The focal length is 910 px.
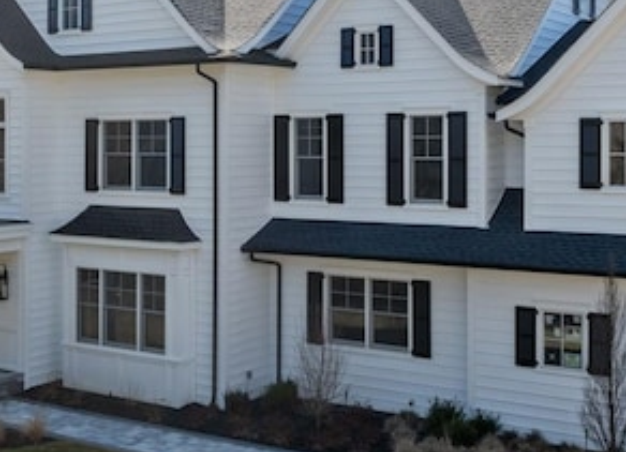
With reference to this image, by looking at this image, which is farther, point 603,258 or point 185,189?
point 185,189

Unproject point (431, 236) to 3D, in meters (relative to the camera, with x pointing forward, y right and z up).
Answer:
(16.18, 2.11, -0.17)

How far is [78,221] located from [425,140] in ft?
24.2

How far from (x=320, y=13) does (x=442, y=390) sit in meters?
7.32

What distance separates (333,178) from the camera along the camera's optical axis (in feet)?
57.3

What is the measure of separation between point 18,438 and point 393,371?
6557mm

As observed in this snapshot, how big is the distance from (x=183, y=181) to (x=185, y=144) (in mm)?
709

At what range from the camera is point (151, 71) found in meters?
17.9

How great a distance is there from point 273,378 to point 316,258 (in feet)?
9.23

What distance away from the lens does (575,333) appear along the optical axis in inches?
589

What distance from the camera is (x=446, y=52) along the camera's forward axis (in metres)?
15.8

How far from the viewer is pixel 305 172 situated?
707 inches

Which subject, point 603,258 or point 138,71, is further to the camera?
point 138,71

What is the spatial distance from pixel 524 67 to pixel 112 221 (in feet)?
28.2

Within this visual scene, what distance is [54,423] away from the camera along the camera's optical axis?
55.2ft

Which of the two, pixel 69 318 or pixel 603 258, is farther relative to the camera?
pixel 69 318

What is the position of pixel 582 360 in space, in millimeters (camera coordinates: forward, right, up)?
(14871, 4320, -2138)

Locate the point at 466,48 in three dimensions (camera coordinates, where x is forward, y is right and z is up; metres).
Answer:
(16.68, 2.86, 3.32)

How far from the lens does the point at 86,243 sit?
60.3 feet

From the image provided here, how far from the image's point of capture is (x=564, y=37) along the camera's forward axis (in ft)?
60.2

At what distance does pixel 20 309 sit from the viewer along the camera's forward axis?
1877 centimetres
